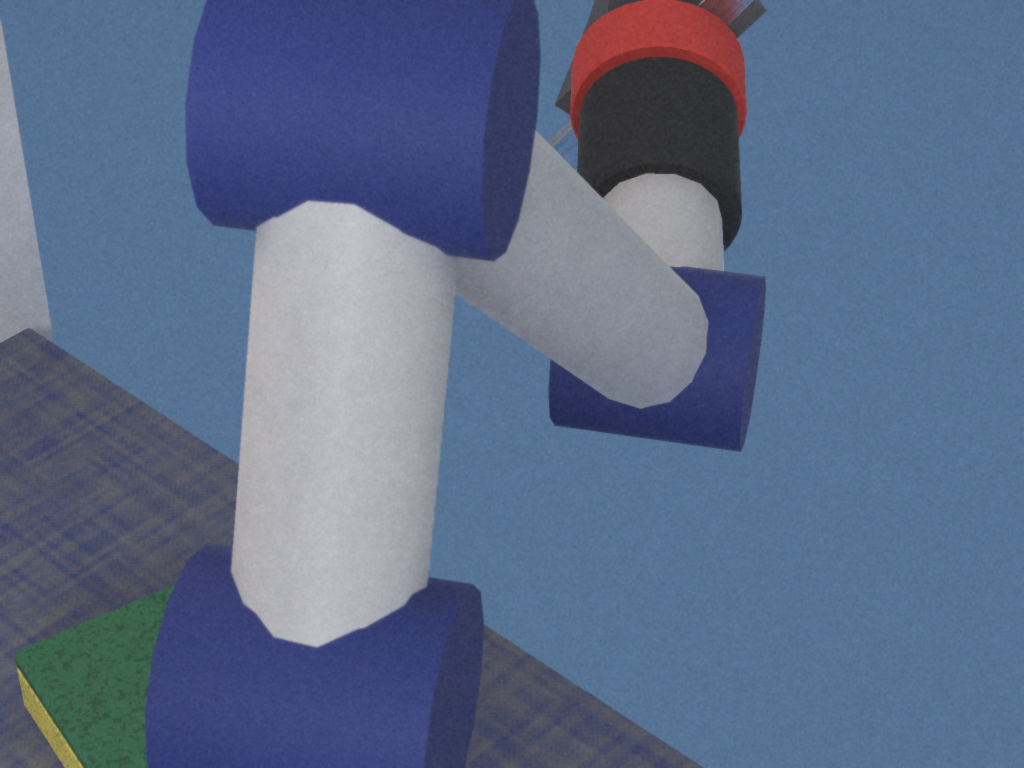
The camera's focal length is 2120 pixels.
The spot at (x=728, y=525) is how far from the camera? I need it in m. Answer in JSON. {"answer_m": 2.18}
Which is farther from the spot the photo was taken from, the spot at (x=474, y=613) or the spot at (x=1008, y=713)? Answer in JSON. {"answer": "spot at (x=1008, y=713)"}
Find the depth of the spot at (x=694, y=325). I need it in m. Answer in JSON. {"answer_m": 0.71}
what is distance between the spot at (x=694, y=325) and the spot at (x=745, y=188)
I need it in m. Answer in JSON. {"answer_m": 2.00}
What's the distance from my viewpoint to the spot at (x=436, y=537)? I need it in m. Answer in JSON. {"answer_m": 2.17}
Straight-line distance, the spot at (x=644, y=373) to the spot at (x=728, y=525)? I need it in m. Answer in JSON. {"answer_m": 1.50}
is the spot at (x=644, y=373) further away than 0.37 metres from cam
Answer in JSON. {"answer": true}
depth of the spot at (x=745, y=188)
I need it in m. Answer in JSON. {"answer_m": 2.69}
